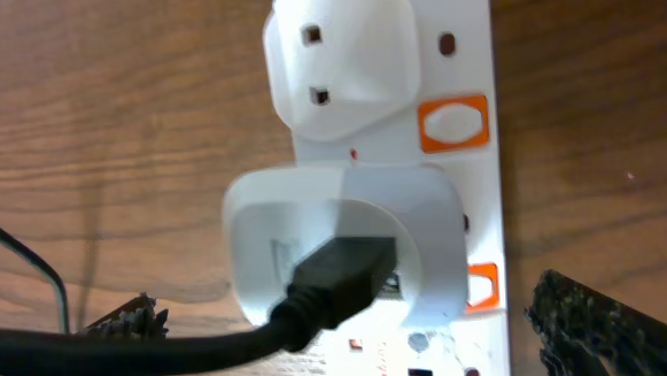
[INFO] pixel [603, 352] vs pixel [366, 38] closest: pixel [603, 352]
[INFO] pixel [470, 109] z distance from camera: 4.4 inches
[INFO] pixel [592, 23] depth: 4.6 inches
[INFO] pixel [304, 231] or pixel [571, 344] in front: pixel [571, 344]
